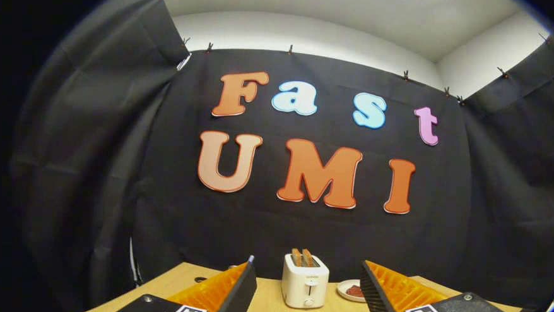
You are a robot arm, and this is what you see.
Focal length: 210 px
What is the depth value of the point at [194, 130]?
Approximately 88.3 cm
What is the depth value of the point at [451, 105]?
Approximately 99.3 cm
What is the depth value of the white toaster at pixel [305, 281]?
Approximately 40.8 cm
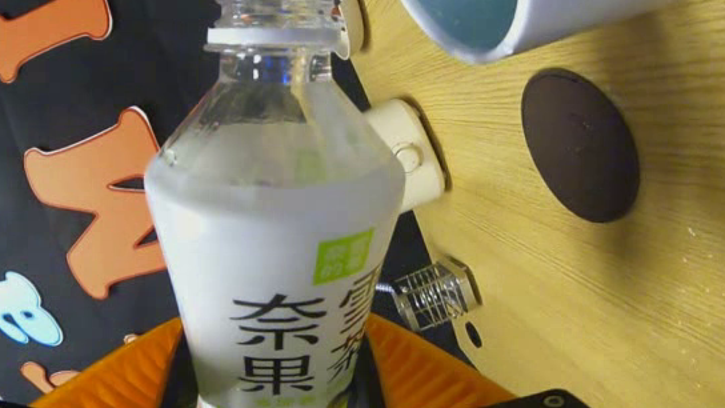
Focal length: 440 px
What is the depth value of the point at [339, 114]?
Approximately 9.1 cm
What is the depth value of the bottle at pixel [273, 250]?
Approximately 8.1 cm
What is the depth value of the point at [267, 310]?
Approximately 9.1 cm
